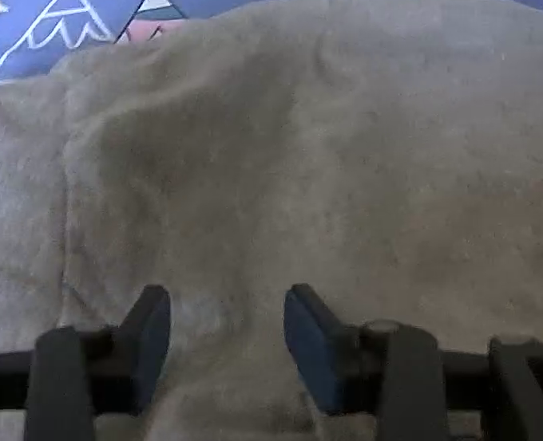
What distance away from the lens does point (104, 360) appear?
0.097 m

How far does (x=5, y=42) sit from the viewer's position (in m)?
0.303

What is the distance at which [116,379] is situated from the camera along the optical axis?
0.094 metres

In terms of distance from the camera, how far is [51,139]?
201 mm

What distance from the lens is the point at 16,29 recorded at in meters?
0.309

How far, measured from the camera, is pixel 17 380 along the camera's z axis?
9.3cm

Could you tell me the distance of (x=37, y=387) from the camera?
0.258ft
